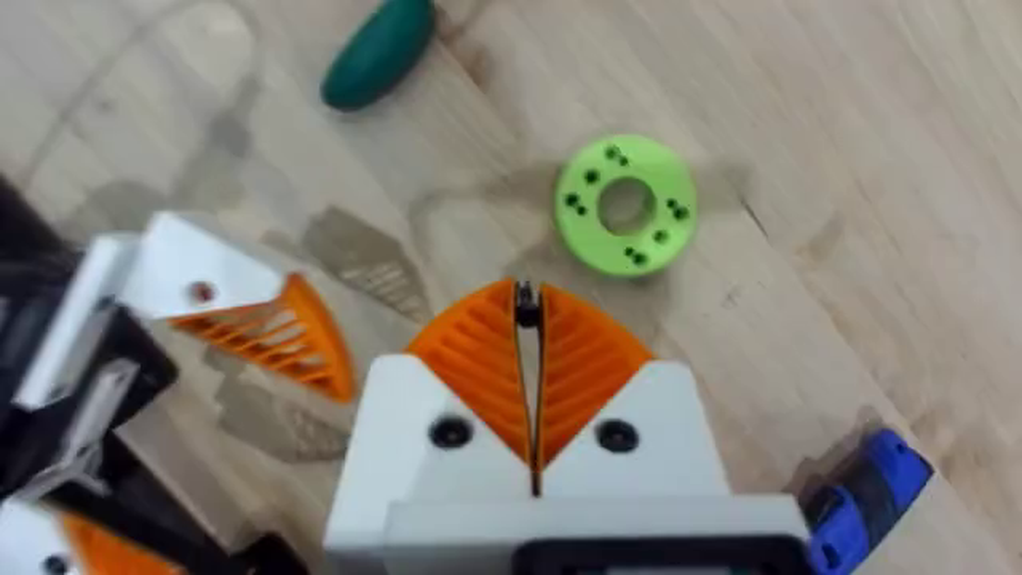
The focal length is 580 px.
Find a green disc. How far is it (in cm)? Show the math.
Pixel: (629, 254)
Endpoints: (554, 205), (695, 205)
Size in the image = 695 − 554 = 141 px
Real size ≈ 8.8 cm
Distance = focal length × real size ÷ size in the image = 580 × 8.8 ÷ 141 = 36.2 cm
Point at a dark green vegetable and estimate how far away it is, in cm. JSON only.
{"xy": [380, 55], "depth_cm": 34.6}
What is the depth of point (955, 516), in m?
0.420
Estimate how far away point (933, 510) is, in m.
0.420
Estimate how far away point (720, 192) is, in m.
0.382
